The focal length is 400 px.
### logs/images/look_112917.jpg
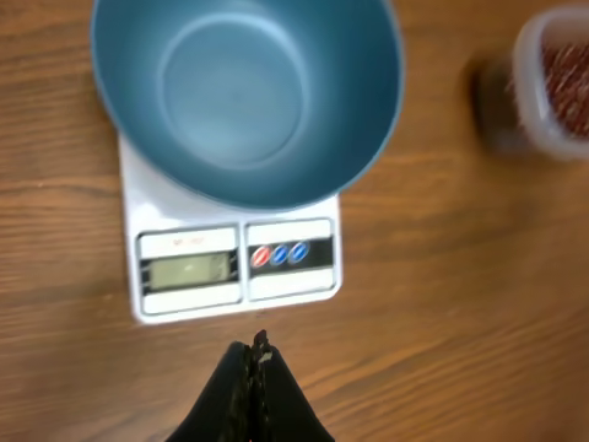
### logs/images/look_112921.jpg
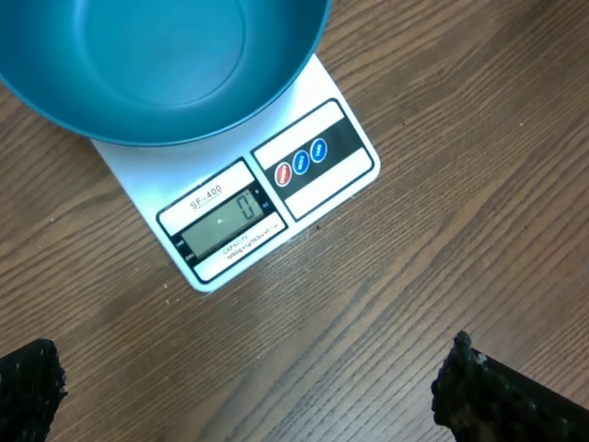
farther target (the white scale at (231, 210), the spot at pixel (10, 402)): the white scale at (231, 210)
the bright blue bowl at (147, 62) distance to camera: 23 cm
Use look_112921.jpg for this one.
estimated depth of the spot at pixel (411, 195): 30 cm
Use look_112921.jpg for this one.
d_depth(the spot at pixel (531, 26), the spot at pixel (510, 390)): 24 cm
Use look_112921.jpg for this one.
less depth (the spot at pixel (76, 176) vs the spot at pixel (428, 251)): the spot at pixel (76, 176)
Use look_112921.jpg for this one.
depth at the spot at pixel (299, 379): 28 cm
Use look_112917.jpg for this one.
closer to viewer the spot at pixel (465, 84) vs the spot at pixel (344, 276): the spot at pixel (344, 276)
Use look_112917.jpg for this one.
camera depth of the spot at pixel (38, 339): 24 cm
